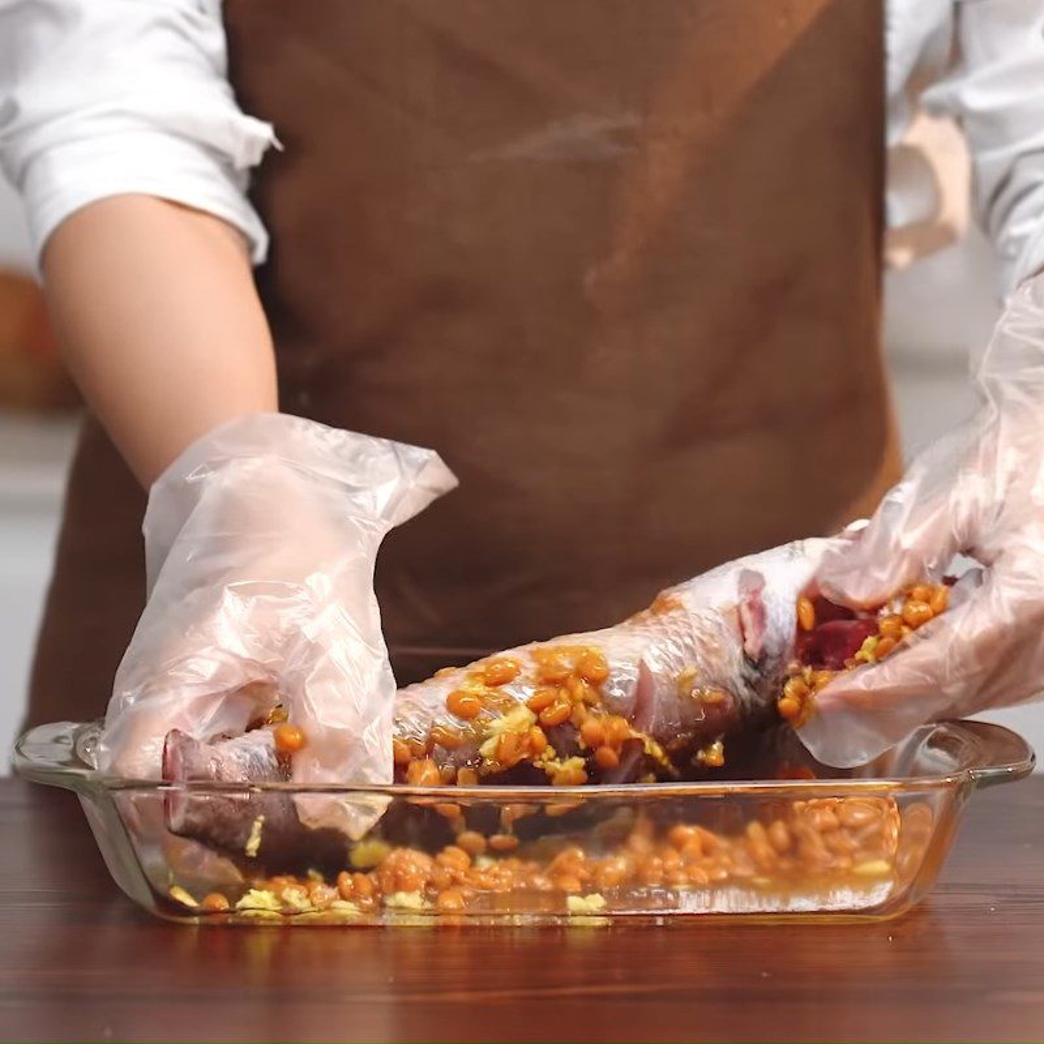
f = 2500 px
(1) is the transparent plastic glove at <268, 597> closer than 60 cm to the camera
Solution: No
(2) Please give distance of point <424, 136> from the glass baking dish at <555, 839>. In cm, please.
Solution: About 60.7 cm, straight-line.
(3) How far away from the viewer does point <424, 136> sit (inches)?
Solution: Depth: 55.8 in.
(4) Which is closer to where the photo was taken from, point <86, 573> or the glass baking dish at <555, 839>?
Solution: The glass baking dish at <555, 839>.
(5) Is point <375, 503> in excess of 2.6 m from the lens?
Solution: No
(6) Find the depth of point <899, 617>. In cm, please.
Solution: Its depth is about 104.4 cm.
